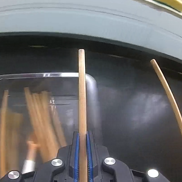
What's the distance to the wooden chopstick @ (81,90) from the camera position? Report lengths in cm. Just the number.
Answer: 14.0
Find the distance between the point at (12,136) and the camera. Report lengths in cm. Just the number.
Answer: 21.2
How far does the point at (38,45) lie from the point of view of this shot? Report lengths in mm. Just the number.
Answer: 351
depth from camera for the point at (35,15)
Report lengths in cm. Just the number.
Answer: 28.6
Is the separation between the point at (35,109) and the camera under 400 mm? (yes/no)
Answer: yes
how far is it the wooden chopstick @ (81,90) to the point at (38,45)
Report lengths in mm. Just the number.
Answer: 281
